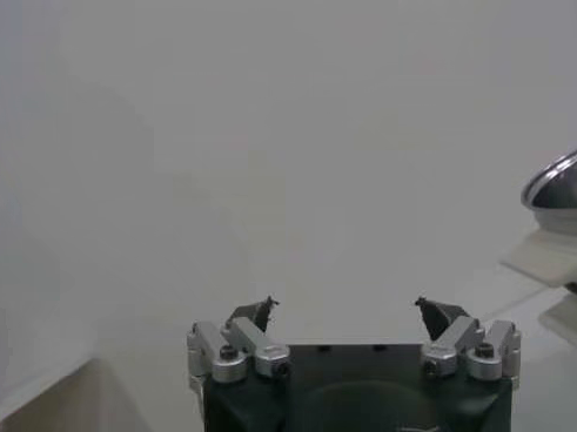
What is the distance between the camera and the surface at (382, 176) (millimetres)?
Approximately 577 millimetres.
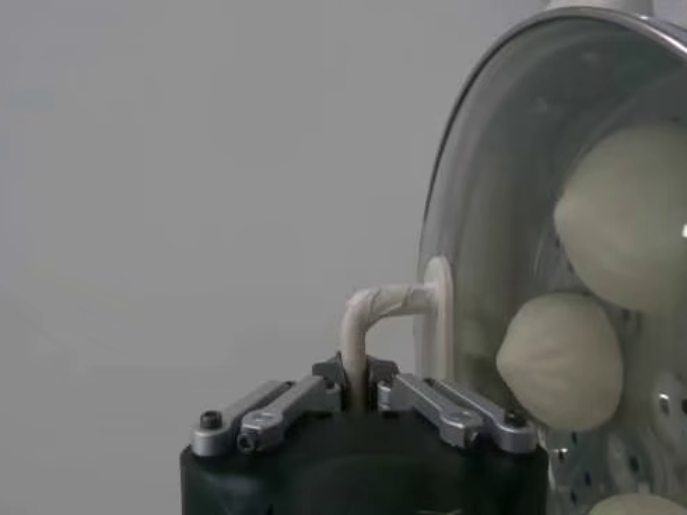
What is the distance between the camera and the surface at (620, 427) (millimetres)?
Approximately 240 millimetres.
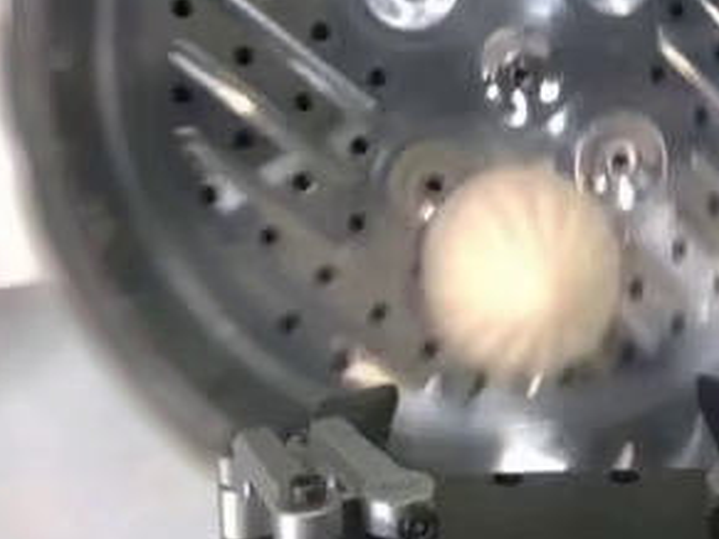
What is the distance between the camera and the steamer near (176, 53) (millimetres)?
Approximately 288 millimetres.
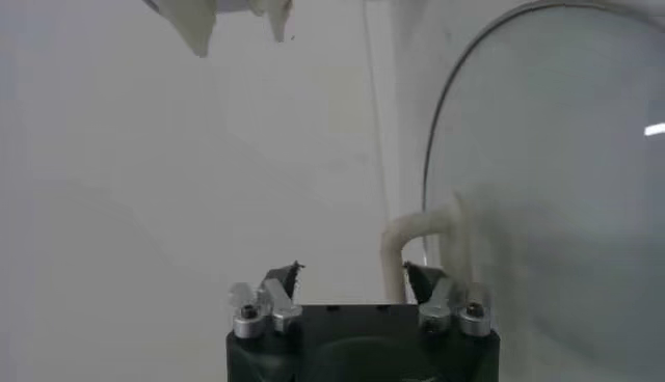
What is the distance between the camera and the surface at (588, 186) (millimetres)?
Approximately 135 millimetres.
